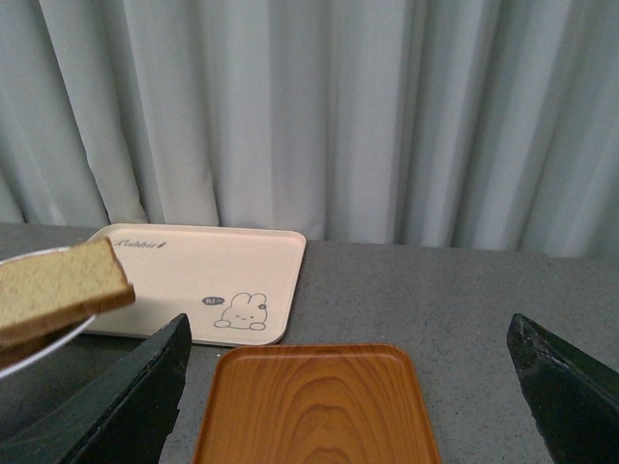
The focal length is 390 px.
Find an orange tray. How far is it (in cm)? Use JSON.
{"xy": [312, 403], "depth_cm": 40.5}
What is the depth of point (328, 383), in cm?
42.7
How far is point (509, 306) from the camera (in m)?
0.537
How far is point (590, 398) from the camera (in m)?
0.074
